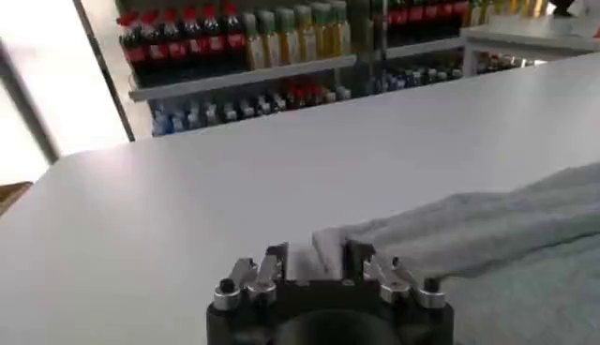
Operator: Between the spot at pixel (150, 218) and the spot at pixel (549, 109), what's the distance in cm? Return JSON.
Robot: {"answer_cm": 53.3}
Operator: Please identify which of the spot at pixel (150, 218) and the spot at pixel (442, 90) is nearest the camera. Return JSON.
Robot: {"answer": "spot at pixel (150, 218)"}
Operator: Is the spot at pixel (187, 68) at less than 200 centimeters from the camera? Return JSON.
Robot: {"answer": true}
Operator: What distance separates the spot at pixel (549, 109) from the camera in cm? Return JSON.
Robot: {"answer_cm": 43.2}
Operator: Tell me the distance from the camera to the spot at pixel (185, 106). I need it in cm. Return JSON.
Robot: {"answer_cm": 140.3}
